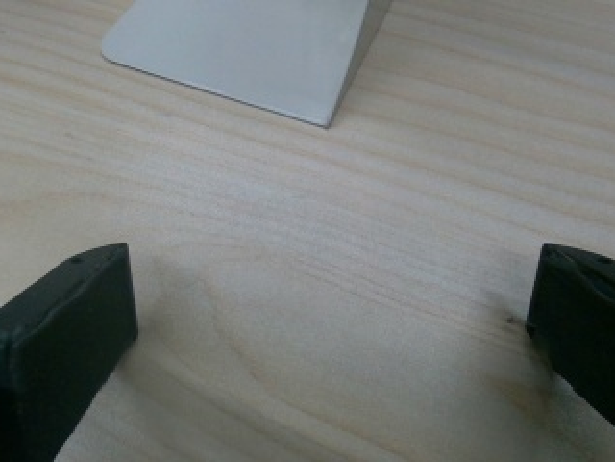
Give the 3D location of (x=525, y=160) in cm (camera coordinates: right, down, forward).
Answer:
(6.3, -2.0, 12.3)

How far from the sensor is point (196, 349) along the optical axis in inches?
3.79

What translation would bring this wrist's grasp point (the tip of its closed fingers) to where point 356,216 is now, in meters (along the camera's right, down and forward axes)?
(0.008, -0.010, 0.001)

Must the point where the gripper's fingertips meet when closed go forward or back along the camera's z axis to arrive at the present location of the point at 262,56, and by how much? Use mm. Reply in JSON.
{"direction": "forward", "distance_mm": 24}

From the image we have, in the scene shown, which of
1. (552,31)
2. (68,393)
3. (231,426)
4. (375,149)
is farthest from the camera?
(552,31)

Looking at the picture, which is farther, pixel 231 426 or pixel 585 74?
pixel 585 74

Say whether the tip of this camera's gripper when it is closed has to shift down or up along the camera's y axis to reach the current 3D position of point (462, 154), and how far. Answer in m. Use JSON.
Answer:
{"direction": "up", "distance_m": 0.029}

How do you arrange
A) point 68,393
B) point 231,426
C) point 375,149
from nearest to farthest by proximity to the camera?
1. point 68,393
2. point 231,426
3. point 375,149

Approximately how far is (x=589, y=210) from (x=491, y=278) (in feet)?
0.119

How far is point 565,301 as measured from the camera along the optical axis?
7.5cm

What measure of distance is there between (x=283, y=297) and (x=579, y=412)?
6.9cm

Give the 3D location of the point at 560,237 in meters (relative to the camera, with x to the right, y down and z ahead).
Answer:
(0.066, 0.002, 0.111)

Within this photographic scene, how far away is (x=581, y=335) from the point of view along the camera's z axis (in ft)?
0.236

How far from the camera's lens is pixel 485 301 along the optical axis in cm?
10.3

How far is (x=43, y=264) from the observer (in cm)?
10.5

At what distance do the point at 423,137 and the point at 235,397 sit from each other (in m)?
0.089

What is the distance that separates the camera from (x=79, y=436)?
3.43 inches

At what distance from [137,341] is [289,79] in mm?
89

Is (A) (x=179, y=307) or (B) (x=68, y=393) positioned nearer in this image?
(B) (x=68, y=393)

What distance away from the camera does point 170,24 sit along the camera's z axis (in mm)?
146

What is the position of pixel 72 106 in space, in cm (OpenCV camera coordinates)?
(-7.5, -4.0, 13.0)

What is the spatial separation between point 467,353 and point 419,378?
0.043ft

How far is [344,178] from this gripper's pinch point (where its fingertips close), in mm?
23

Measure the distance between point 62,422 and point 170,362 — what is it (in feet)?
0.114

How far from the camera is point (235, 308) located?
0.331 feet

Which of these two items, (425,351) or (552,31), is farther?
(552,31)

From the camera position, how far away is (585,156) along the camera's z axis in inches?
4.88
